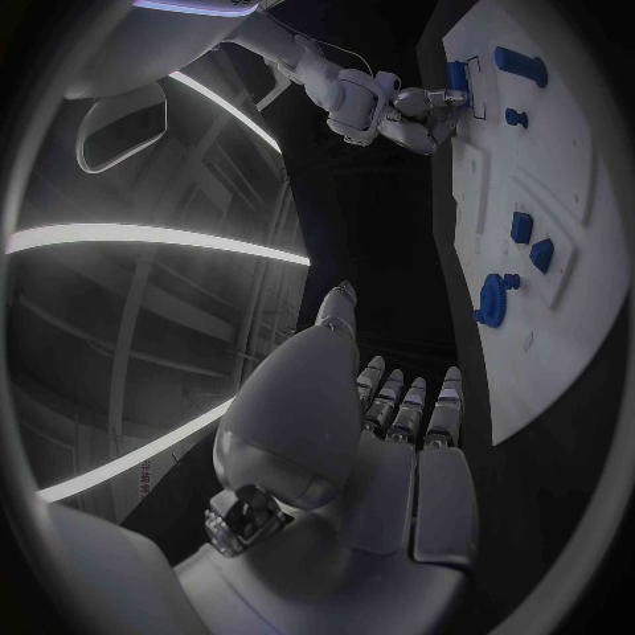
Query: I want to know how far point (163, 302) is from the camera. I need it in cm.
Result: I'd estimate 149 cm.
